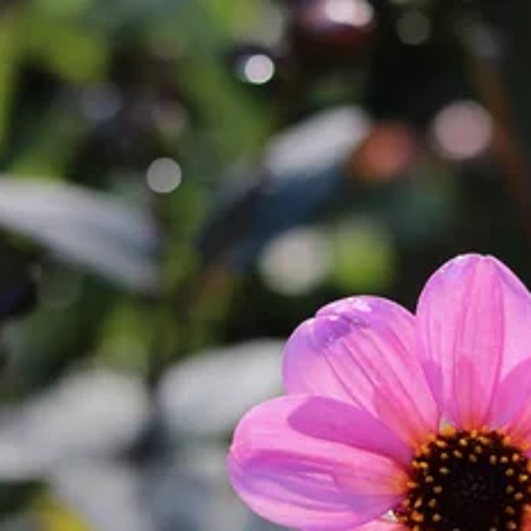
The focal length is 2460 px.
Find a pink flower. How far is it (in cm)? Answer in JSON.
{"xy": [463, 493], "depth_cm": 39.4}
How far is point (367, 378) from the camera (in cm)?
39.1
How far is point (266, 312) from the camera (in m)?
0.646
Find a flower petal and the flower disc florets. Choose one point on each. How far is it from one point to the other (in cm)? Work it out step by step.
Flower petal: pixel (479, 342), depth ≈ 39.0 cm
Flower disc florets: pixel (468, 495), depth ≈ 39.4 cm
Offset across the image ≈ 2.4 cm
Depth offset = 39.4 - 39.0 = 0.4 cm
Total distance = √(offset across the image² + depth offset²) = √(2.4² + 0.4²) = 2.4 cm
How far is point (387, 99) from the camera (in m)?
0.686
